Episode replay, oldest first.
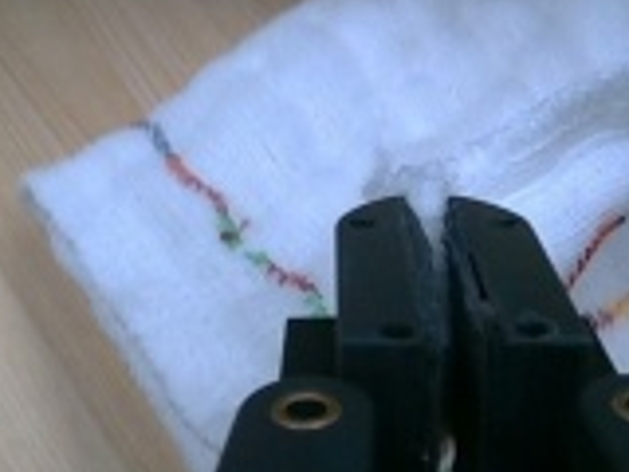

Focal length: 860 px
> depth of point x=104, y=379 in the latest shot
Estimated at 0.173 meters.
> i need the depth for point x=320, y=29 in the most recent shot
Approximately 0.215 meters.
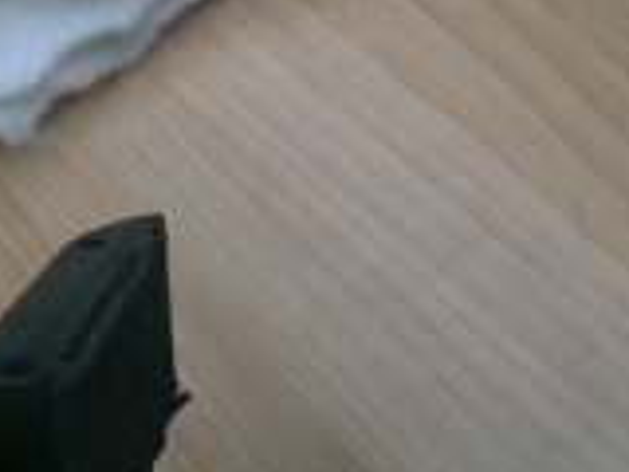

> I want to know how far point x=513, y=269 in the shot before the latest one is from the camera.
0.091 meters or so.
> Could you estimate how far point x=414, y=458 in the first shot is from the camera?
Somewhere near 0.077 meters.
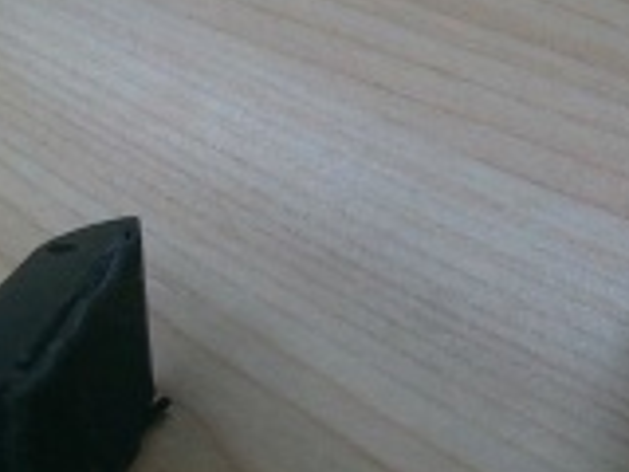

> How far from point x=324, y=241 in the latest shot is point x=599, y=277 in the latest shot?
Around 0.037 meters.
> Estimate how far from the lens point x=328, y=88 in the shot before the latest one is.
Estimated at 0.178 meters.
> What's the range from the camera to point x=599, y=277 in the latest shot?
Its depth is about 0.111 meters.
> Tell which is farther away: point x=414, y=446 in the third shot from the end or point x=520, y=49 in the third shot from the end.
Point x=520, y=49 in the third shot from the end, by depth.
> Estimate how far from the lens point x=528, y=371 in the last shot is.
Somewhere near 0.106 meters.
